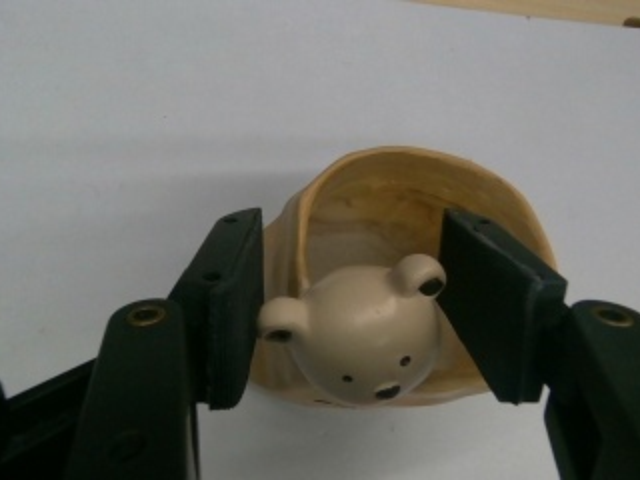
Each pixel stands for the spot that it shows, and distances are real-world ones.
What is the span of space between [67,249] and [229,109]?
0.306ft

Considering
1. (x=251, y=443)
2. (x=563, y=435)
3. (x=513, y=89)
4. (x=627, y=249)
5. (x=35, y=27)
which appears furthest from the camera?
(x=513, y=89)

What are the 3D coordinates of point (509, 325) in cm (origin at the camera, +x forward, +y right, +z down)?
(8.2, 3.6, 1.6)

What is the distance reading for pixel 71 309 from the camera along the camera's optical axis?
0.519 feet

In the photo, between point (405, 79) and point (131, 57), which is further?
point (405, 79)

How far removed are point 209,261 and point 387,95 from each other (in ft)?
0.582

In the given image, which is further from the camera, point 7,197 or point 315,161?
point 315,161

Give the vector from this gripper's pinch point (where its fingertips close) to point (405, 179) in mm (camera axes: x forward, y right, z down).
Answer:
(30, 18, -28)

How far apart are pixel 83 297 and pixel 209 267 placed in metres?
0.102

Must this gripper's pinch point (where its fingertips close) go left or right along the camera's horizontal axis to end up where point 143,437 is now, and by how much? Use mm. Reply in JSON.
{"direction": "left", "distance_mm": 31}

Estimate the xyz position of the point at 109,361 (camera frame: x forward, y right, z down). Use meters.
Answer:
(0.062, -0.030, 0.017)

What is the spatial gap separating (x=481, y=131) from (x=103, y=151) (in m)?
0.192

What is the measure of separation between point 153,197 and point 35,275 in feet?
0.169

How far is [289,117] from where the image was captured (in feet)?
0.696

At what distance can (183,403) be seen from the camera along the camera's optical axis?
0.056m

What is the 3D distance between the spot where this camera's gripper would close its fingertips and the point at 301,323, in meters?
0.034

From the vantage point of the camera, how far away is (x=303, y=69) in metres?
0.225

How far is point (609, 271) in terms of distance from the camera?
230 mm

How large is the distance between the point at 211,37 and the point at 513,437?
0.766 feet

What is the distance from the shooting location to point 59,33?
19.6cm

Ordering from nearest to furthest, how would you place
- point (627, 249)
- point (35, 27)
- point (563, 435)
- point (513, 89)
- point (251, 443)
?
point (563, 435)
point (251, 443)
point (35, 27)
point (627, 249)
point (513, 89)

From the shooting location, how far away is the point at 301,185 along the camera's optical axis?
0.658 feet

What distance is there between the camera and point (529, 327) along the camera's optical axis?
0.078 meters

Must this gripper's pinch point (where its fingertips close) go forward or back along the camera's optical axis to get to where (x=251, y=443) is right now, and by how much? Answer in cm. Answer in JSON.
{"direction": "forward", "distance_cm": 4.4}

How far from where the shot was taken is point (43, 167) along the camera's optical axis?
174mm

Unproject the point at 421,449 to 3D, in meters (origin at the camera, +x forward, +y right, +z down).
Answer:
(0.172, 0.040, 0.083)

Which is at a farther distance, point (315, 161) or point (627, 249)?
point (627, 249)
